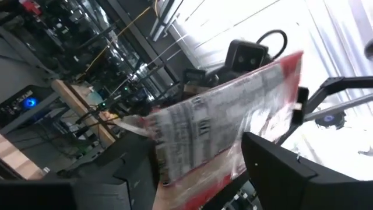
Need to align with the packet at pixel column 227, row 126: what's my horizontal and vertical correction (metres)? Answer in JSON. Count right and up as positive.
=> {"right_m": 0.013, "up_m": 0.006}
